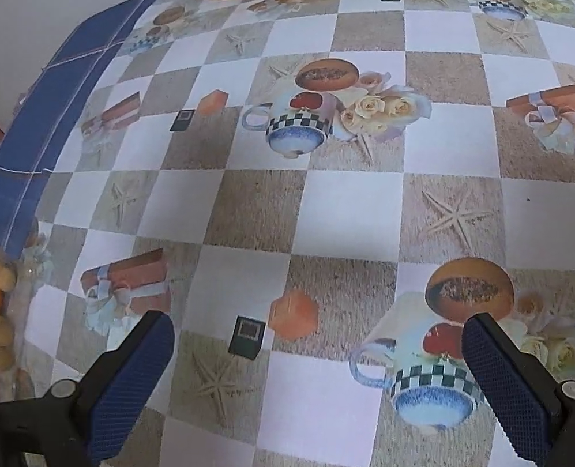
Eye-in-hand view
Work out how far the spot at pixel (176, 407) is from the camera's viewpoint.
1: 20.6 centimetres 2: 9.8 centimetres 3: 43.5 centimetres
1: 20.6 centimetres

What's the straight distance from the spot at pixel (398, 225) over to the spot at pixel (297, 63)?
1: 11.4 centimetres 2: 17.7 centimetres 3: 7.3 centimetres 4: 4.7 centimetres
2: 17.7 centimetres

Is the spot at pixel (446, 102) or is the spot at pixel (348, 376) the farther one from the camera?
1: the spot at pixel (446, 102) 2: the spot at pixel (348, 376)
1: the spot at pixel (446, 102)

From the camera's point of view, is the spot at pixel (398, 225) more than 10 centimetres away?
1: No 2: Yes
2: Yes

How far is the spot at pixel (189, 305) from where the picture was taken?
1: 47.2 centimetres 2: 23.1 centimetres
2: 23.1 centimetres

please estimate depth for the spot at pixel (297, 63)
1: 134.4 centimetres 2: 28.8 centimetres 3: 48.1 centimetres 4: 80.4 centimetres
2: 28.8 centimetres

